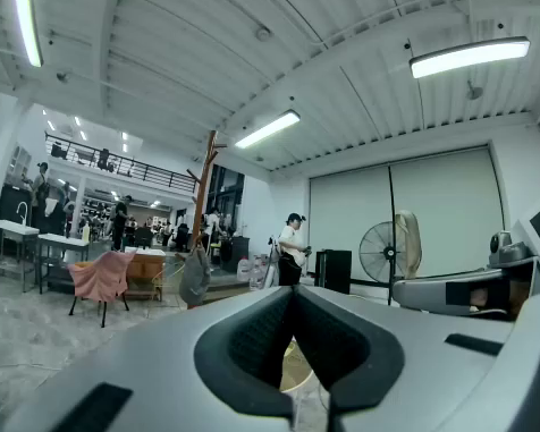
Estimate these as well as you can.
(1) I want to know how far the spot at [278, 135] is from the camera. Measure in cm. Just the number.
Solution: 308
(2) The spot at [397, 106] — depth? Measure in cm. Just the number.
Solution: 178
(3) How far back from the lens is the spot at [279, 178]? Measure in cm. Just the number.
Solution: 473
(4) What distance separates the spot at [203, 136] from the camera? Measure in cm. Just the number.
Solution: 330
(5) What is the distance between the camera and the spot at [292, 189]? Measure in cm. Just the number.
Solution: 436
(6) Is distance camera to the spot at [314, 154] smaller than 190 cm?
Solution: no
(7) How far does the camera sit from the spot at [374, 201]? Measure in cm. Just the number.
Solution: 302
